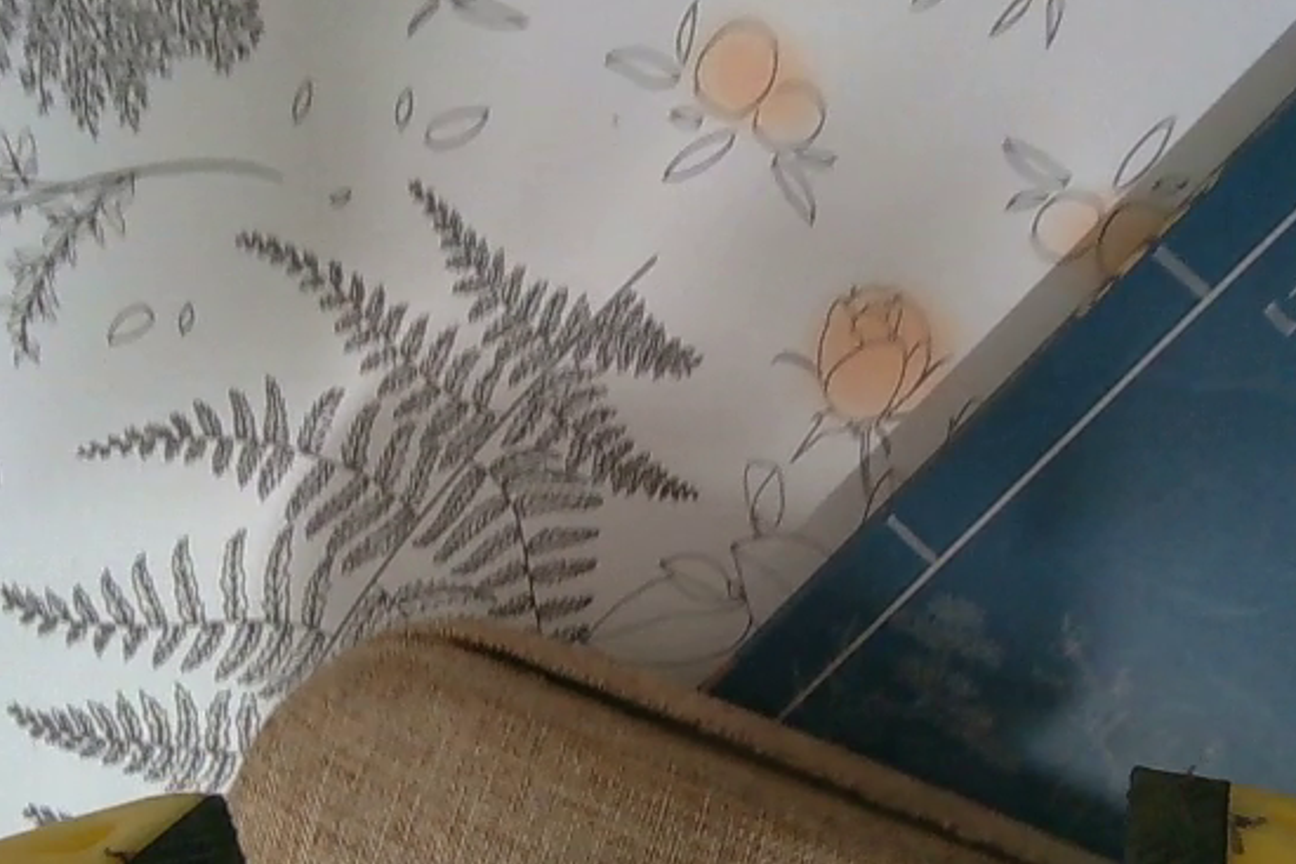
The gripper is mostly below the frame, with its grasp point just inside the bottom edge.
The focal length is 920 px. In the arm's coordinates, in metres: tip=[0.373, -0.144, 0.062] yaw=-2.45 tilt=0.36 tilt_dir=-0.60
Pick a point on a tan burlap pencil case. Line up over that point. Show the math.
Tan burlap pencil case: at (672, 860)
Spot straight below the gripper: (697, 794)
Error right in the picture ≈ -0.003 m
Error up in the picture ≈ -0.007 m
Picture right, in the arm's axes = (cos(yaw), sin(yaw)) = (cos(-2.45), sin(-2.45)) = (-0.770, -0.638)
Picture up, in the arm's axes = (-sin(yaw), cos(yaw)) = (0.638, -0.770)
Move = error right × picture right + error up × picture up = -0.003 × (-0.770, -0.638) + (-0.007) × (0.638, -0.770) = (-0.002, 0.007) m
Goal = tip + move = (0.373, -0.144) + (-0.002, 0.007) = (0.371, -0.137) m
Distance to move = √((-0.002)² + 0.007²) = 0.007 m
Lined up already (within 0.02 m)? 0.007 < 0.02, so yes
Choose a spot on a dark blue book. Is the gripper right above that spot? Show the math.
Dark blue book: at (1191, 554)
Spot straight below the gripper: (697, 794)
Error right in the picture ≈ 0.063 m
Error up in the picture ≈ 0.022 m
Picture right, in the arm's axes = (cos(yaw), sin(yaw)) = (cos(-2.45), sin(-2.45)) = (-0.770, -0.638)
Picture up, in the arm's axes = (-sin(yaw), cos(yaw)) = (0.638, -0.770)
Move = error right × picture right + error up × picture up = 0.063 × (-0.770, -0.638) + 0.022 × (0.638, -0.770) = (-0.034, -0.057) m
Goal = tip + move = (0.373, -0.144) + (-0.034, -0.057) = (0.339, -0.201) m
Distance to move = √((-0.034)² + (-0.057)²) = 0.066 m
Lined up (within 0.02 m)? 0.066 ≥ 0.02, so no
